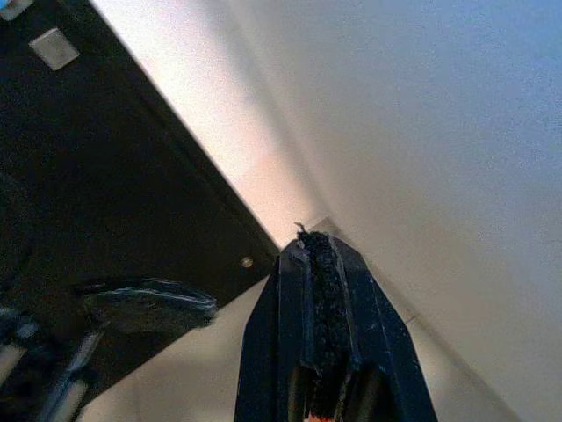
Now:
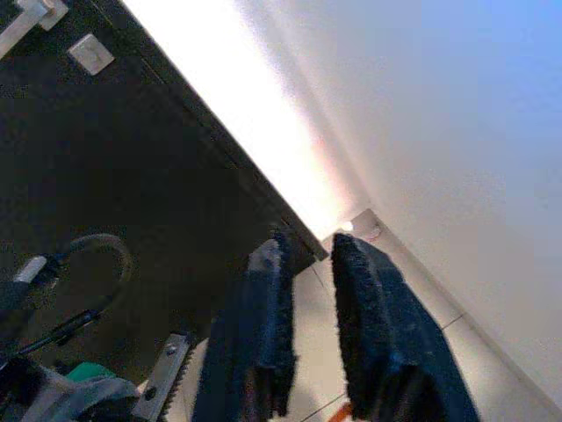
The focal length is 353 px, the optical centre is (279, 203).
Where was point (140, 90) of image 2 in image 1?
[105, 89]
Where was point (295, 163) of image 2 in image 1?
[258, 170]
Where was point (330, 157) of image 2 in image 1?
[292, 166]
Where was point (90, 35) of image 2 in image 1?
[55, 30]
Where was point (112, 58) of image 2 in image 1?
[76, 55]
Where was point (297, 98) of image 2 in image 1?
[261, 106]
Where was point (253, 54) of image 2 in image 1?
[220, 62]
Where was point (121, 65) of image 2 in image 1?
[87, 63]
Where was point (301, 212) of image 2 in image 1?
[263, 219]
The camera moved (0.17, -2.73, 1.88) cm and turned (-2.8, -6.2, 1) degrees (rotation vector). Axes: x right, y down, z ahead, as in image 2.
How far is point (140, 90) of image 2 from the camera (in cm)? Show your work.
In image 1: (105, 89)
Lens distortion: small
Without the rotation = (105, 89) rotated by (2.8, 6.2, -1) degrees = (146, 78)
Disparity in y = 78 - 90 = -12 px
Pixels from centre = 78 - 203 = -125 px
Depth = (focal length * move down - pixels from centre * move ahead) / disparity = (353 * (-2.73) - (-125) * 1.88) / (-12) = (-963.69 - (-235)) / (-12) = -728.69 / (-12) = 60.7 cm
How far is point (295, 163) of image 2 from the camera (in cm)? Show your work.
In image 1: (258, 170)
Lens distortion: small
Without the rotation = (258, 170) rotated by (2.8, 6.2, -1) degrees = (296, 153)
Disparity in y = 153 - 163 = -10 px
Pixels from centre = 153 - 203 = -50 px
Depth = (focal length * move down - pixels from centre * move ahead) / disparity = (353 * (-2.73) - (-50) * 1.88) / (-10) = (-963.69 - (-94)) / (-10) = -869.69 / (-10) = 87.0 cm
